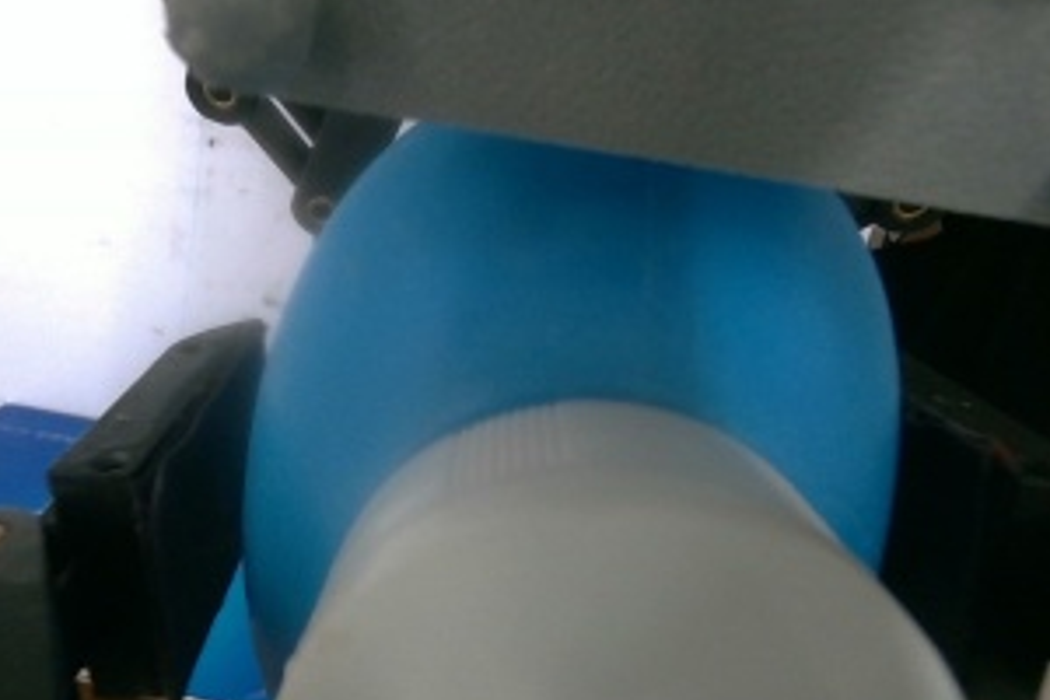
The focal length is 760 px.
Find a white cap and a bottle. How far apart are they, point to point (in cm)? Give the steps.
White cap: pixel (593, 586), depth ≈ 4.7 cm
Bottle: pixel (575, 467), depth ≈ 5.6 cm
Offset in the image plane ≈ 0.6 cm
Depth offset = 5.6 - 4.7 = 0.9 cm
Straight-line distance = √(offset in the image plane² + depth offset²) = √(0.6² + 0.9²) = 1.1 cm
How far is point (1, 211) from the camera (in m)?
0.353
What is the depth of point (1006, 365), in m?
0.349
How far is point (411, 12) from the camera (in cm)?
4.9
